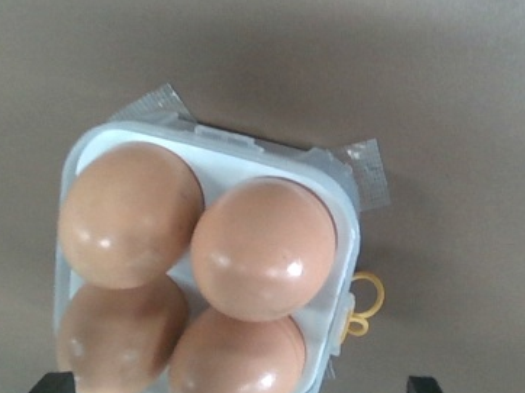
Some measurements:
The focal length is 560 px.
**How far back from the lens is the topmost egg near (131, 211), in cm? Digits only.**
16.7

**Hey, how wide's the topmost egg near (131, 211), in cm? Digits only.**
4.7

